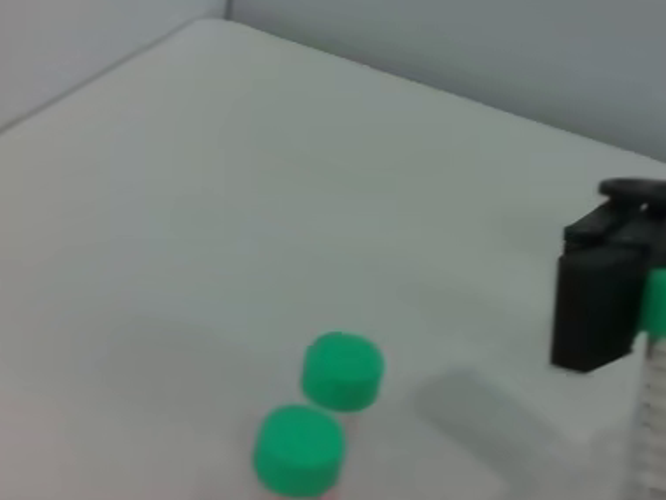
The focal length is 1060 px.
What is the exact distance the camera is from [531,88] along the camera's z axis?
0.777 m

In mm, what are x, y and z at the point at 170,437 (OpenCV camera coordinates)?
(-62, 72, 410)

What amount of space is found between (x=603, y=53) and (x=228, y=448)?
1.518 ft

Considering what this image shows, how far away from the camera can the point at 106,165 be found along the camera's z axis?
57.1 centimetres

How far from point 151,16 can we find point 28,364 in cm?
33.6

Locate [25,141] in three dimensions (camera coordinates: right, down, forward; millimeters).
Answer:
(-163, -58, 573)

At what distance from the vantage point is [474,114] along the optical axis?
2.453 ft

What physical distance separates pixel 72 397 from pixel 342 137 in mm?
300

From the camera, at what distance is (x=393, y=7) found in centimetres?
77.9

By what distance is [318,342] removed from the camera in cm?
28.6

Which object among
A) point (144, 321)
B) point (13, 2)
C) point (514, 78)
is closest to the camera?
point (144, 321)

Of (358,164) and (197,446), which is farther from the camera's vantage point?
(358,164)

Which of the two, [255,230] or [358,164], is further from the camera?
[358,164]

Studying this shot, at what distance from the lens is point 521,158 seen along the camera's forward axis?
27.75 inches

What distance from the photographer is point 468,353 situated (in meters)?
0.502

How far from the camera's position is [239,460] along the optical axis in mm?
408

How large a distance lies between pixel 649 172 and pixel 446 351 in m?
0.301

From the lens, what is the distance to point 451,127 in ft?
2.365

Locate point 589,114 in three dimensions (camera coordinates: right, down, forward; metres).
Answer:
(0.187, -0.099, 0.774)

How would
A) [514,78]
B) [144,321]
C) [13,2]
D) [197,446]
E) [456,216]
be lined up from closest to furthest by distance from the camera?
[197,446], [144,321], [13,2], [456,216], [514,78]

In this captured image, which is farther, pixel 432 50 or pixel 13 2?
pixel 432 50

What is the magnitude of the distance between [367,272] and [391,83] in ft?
0.849

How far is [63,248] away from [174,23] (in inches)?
11.22
